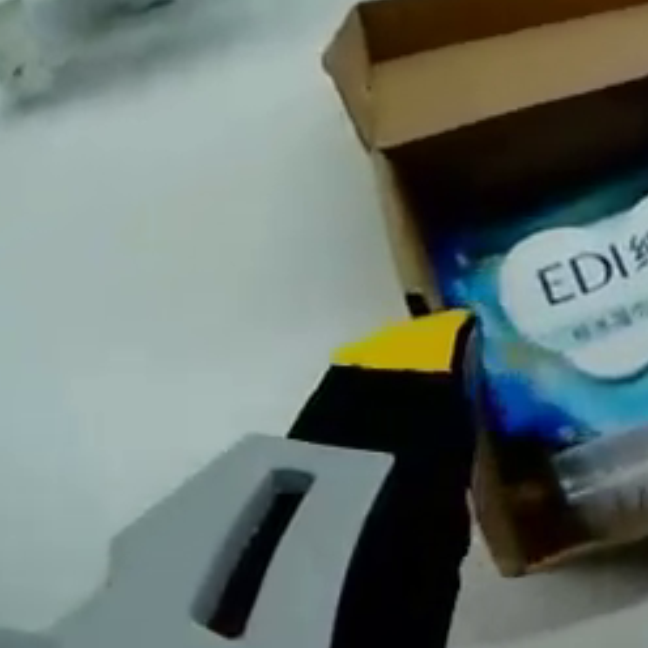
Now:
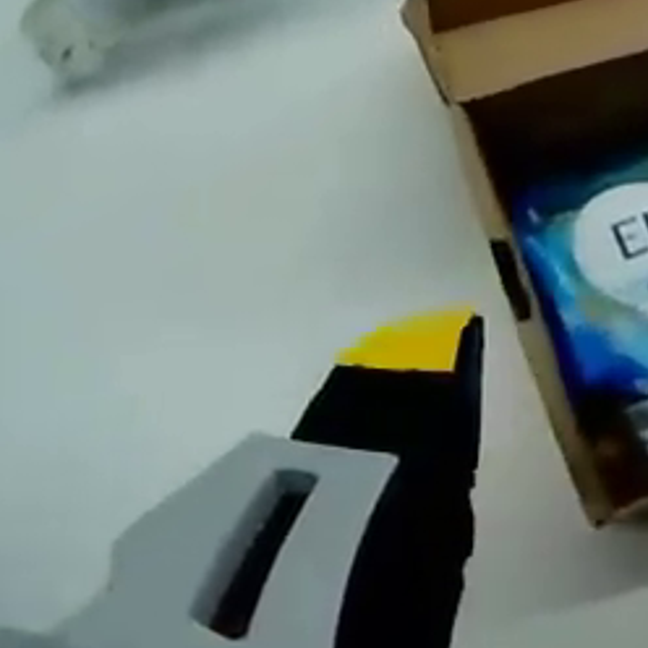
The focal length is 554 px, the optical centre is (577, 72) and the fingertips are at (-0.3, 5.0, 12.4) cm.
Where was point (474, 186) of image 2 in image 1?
[392, 235]
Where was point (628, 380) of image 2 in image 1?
[553, 428]
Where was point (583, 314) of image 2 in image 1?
[507, 362]
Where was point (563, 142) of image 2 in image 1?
[501, 181]
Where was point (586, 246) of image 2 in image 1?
[512, 292]
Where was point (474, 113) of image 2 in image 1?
[396, 159]
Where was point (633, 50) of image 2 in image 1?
[568, 92]
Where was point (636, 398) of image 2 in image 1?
[560, 446]
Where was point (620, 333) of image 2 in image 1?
[545, 380]
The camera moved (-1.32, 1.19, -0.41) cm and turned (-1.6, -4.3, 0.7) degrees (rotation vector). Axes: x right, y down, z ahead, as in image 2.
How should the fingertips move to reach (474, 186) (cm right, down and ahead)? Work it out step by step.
Same point in image 1: (392, 235)
Lens distortion: too large to triangulate
Estimated depth ≈ 18.1 cm
Right of the camera ≈ -3.5 cm
Down from the camera ≈ 3.9 cm
From the fingertips = (right, down, depth) - fingertips = (-3.5, 3.9, 18.1) - (-0.3, 5.0, 12.4) = (-3.2, -1.1, 5.7) cm
Would the fingertips close on that exact spot? no
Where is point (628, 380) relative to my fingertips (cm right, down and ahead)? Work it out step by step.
Same point in image 1: (553, 428)
Lens distortion: too large to triangulate
Estimated depth ≈ 18.0 cm
Right of the camera ≈ 1.9 cm
Down from the camera ≈ 11.3 cm
From the fingertips = (right, down, depth) - fingertips = (1.9, 11.3, 18.0) - (-0.3, 5.0, 12.4) = (2.2, 6.3, 5.6) cm
Would the fingertips close on that exact spot? no
